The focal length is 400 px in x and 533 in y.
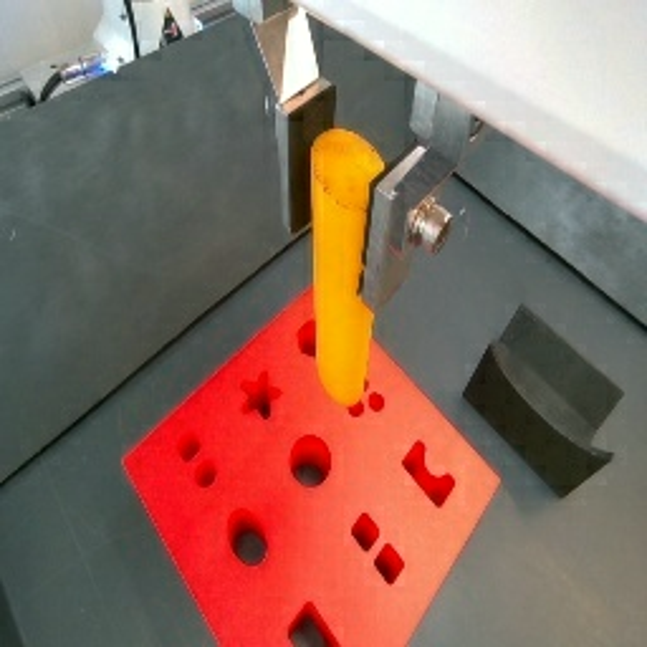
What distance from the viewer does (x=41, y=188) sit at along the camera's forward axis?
1.168 ft

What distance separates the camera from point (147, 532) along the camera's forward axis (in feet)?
1.153

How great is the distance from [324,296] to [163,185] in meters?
0.314

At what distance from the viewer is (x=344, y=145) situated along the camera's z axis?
141 mm

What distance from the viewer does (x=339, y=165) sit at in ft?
0.453

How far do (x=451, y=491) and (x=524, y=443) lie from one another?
10.8 cm

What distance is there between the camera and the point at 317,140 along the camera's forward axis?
0.467 feet

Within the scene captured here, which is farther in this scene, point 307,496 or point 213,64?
point 213,64

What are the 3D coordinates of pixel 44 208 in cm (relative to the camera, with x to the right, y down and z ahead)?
(-24.9, -8.1, 35.9)

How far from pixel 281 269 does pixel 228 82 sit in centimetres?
17.0

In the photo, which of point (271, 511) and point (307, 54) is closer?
point (307, 54)

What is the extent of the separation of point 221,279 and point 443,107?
383 millimetres

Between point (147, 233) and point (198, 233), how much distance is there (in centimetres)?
5.3

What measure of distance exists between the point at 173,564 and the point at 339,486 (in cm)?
15.4

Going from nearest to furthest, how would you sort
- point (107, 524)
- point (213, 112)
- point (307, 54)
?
1. point (307, 54)
2. point (107, 524)
3. point (213, 112)

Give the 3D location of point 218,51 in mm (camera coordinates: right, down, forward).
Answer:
(-104, -220, 419)

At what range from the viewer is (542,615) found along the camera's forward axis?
0.339 metres

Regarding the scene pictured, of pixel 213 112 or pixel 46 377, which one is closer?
pixel 46 377

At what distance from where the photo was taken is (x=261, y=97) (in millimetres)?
460

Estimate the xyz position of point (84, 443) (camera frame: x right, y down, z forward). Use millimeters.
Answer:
(-226, 86, 384)

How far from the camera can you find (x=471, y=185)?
0.597 meters

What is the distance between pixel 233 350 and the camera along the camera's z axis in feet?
1.451

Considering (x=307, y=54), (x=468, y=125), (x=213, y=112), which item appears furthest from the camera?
(x=213, y=112)
